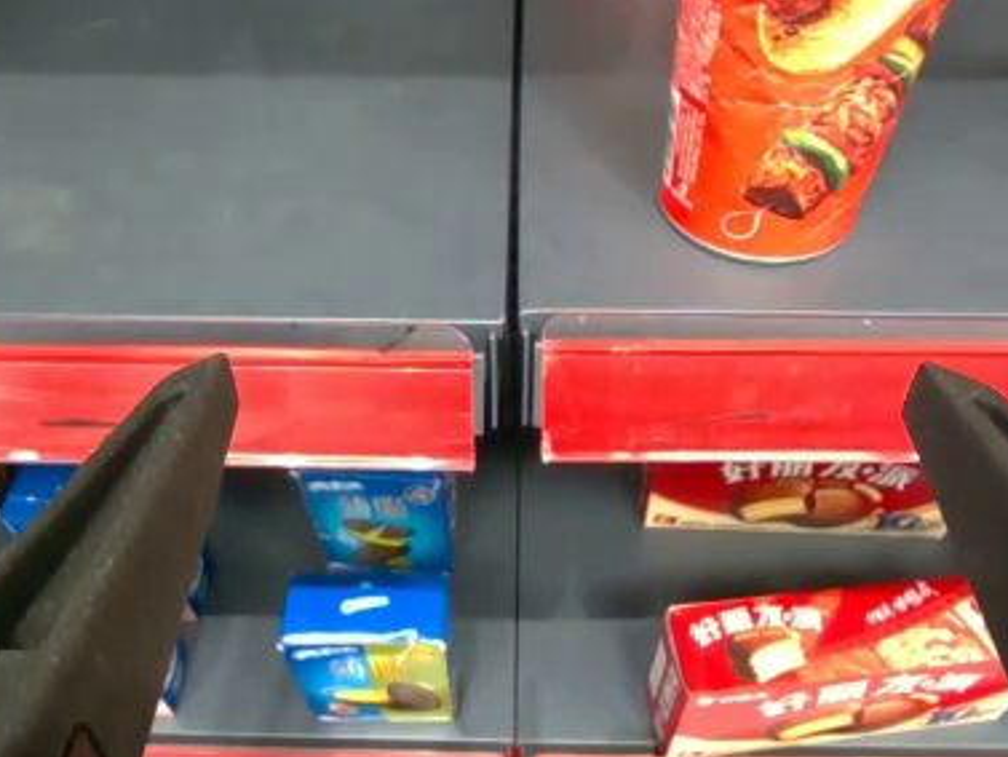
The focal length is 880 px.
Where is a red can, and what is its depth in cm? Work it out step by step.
Position in the image: (800, 94)
Endpoints: (671, 81), (905, 101)
Span in the image = √((905 - 671)² + (101 - 81)²) = 235 px
Physical span ≈ 6.6 cm
Depth = focal length · physical span / span in the image = 880 · 6.6 / 235 = 24.7 cm
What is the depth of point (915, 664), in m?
0.51
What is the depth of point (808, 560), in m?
0.65
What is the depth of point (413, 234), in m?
0.29
